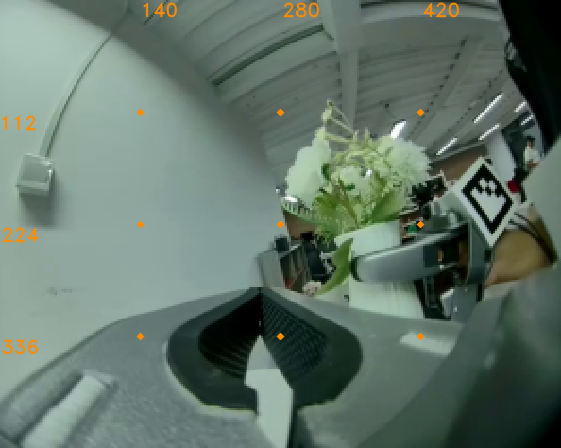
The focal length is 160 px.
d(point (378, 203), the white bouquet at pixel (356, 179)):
1.3 inches
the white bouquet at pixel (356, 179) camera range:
5.8 inches
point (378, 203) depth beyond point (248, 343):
1.6 inches
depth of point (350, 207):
6.0 inches
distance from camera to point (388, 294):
5.0 inches
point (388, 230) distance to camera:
5.2 inches
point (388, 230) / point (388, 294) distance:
2.3 inches
